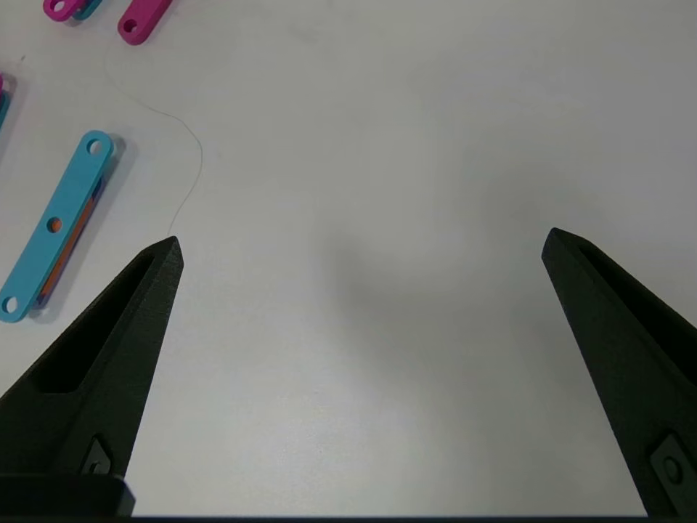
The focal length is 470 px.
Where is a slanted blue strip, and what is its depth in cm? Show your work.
Location: (82, 175)
Opposite edges: (4, 321), (105, 133)
Size in pixels = sqrt((105 - 4)**2 + (321 - 133)**2) = 213 px
Real size ~ 11.8 cm
Depth = focal length * real size / size in pixels = 470 * 11.8 / 213 = 26.0 cm
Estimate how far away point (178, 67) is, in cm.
28.5
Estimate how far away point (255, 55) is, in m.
0.279
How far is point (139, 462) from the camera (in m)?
0.248
